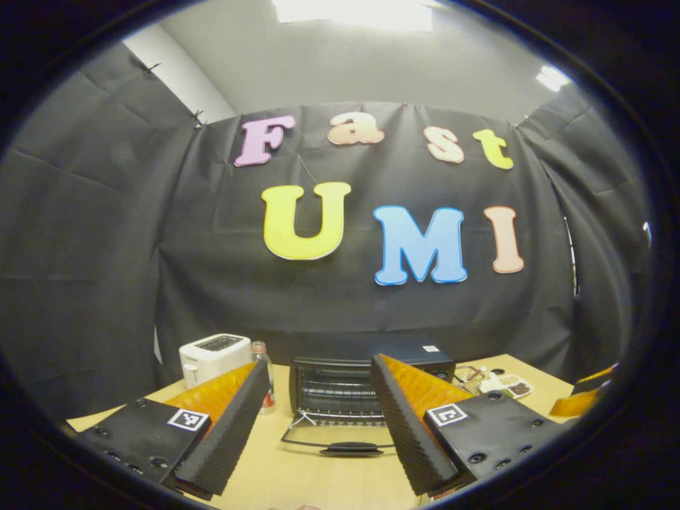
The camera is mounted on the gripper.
The distance between the lens and the black electric oven seen at <341, 389> is 50.0 centimeters.
The photo places the surface at <277, 231> at a depth of 82.1 centimeters.
The segment joining the surface at <243, 157> and the black electric oven seen at <341, 389> has a length of 115.2 centimeters.
